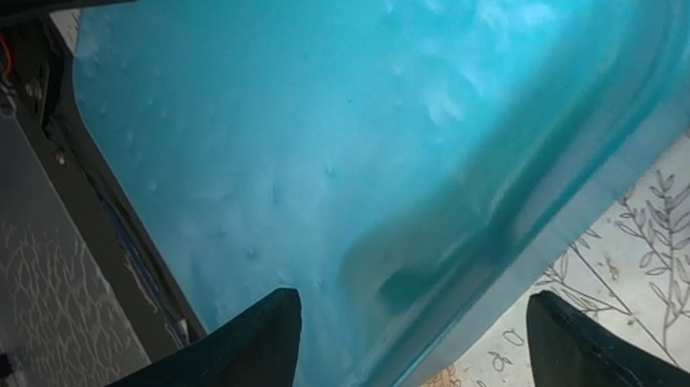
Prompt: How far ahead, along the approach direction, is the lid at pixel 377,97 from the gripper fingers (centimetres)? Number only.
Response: 3.3

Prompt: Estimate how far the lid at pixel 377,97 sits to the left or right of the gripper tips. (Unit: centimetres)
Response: 0.8 to the left

